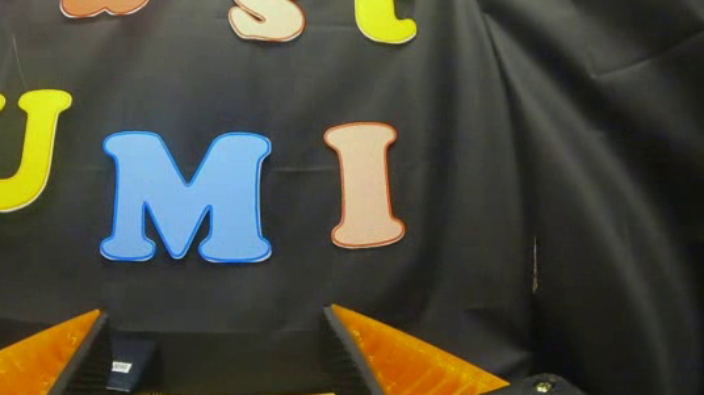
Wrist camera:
When you look at this photo, can you tell me which of the two, pixel (118, 95) or pixel (371, 54), is positioned farther away from the camera that took it?

The farther one is pixel (371, 54).

Tell me the distance from the viewpoint to pixel (419, 215). Use inches.

It's 37.1 in away.

Guess how far pixel (498, 310) is from the lens. Use inches.

Somewhere near 36.4 in.

At what distance from the camera does pixel (476, 79) appear? Use inches.

Roughly 40.2 in.

